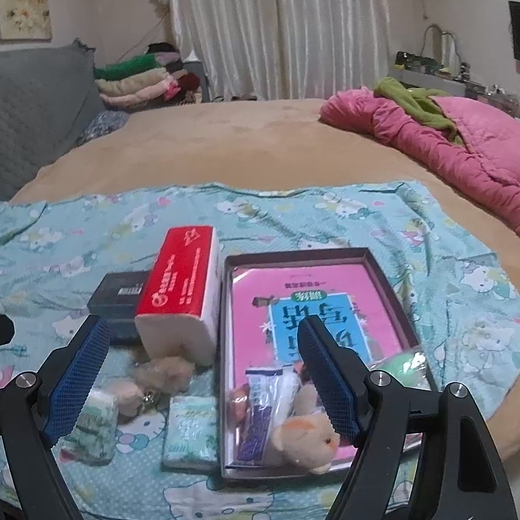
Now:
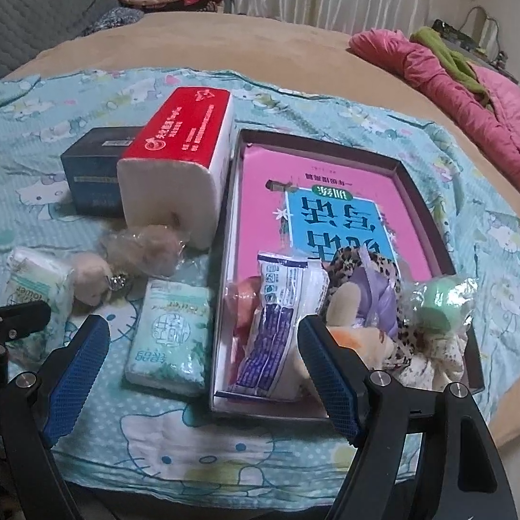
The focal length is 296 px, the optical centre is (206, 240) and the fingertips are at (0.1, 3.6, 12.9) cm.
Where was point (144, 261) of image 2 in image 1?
[166, 384]
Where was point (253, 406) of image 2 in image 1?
[253, 472]
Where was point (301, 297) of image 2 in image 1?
[277, 397]
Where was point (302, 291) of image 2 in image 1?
[278, 392]
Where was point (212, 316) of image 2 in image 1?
[218, 416]
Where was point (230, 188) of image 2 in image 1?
[223, 314]
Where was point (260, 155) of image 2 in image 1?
[246, 276]
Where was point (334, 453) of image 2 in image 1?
[321, 497]
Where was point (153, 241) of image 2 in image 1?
[169, 372]
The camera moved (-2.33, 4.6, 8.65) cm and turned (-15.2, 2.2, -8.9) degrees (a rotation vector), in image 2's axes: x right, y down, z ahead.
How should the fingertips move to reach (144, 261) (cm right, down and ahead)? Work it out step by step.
In image 1: (166, 384)
Lens distortion: too large to triangulate
Depth by eye ≈ 20.9 cm
Right of the camera = (x − centre x) × depth ÷ focal length = (144 − 206) × 20.9 ÷ 296 = -4.4 cm
Down from the camera = (y − centre y) × depth ÷ focal length = (261 − 240) × 20.9 ÷ 296 = 1.5 cm
From the fingertips = (right, down, depth) − fingertips = (-4.4, 1.5, 20.9) − (0.1, 3.6, 12.9) = (-4.5, -2.1, 8.0) cm
Would closing now pinch that exact spot? no
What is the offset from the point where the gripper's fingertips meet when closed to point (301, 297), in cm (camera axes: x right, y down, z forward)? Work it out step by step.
In image 1: (277, 397)
Lens distortion: significant, but it mostly cancels in the depth
Without the rotation = (277, 397) rotated by (15.2, -2.2, 8.9) degrees = (242, 314)
Disparity in x = 242 − 301 = -59 px
Pixels from centre = 242 − 206 = 36 px
Depth = (focal length × move right − pixels from centre × move ahead) ÷ disparity = (296 × (-2.33) − 36 × 8.65) ÷ (-59) = (-689.68 − 311.4) ÷ (-59) = -1001.08 ÷ (-59) = 17.0 cm
Right of the camera ≈ 5.7 cm
Down from the camera ≈ 3.5 cm
From the fingertips = (right, down, depth) − fingertips = (5.7, 3.5, 17.0) − (0.1, 3.6, 12.9) = (5.6, -0.1, 4.1) cm
Would closing now pinch that exact spot? no
